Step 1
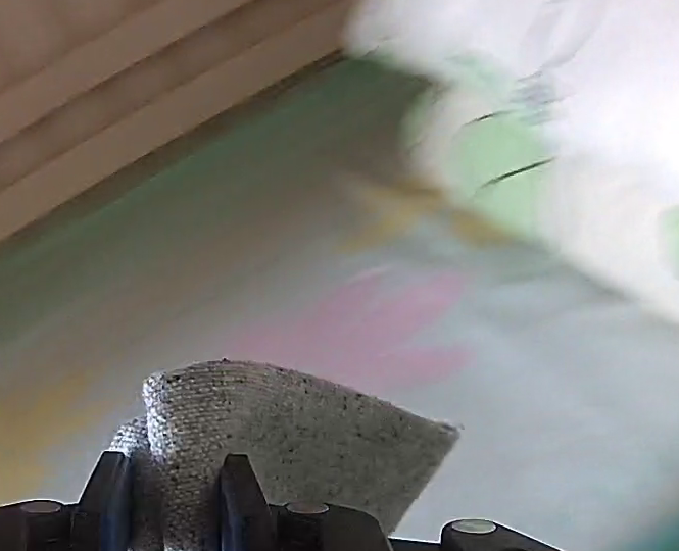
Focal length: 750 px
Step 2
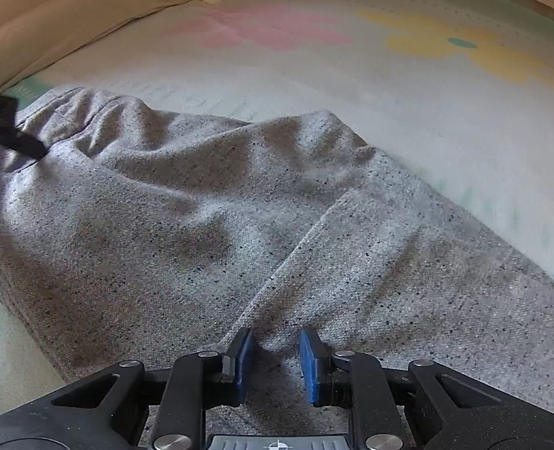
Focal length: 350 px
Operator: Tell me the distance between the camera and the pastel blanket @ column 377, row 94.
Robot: That's 13.4 inches.
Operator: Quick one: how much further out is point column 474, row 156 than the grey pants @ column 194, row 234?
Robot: by 3.7 inches
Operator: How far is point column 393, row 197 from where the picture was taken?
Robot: Somewhere near 8.3 inches.
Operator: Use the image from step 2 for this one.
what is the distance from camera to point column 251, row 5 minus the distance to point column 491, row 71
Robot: 7.4 inches.
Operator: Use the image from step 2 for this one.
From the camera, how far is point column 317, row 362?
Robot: Somewhere near 3.8 inches.
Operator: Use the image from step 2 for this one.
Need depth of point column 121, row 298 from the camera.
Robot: That's 6.2 inches.
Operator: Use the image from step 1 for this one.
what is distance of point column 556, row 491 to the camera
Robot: Close to 14.8 inches.
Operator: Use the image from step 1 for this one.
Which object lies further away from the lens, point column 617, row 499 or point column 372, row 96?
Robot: It would be point column 372, row 96.
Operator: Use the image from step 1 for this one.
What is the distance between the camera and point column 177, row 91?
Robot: Its depth is about 47.9 inches.
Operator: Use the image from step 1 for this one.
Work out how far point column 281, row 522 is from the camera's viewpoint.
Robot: Approximately 4.0 inches.
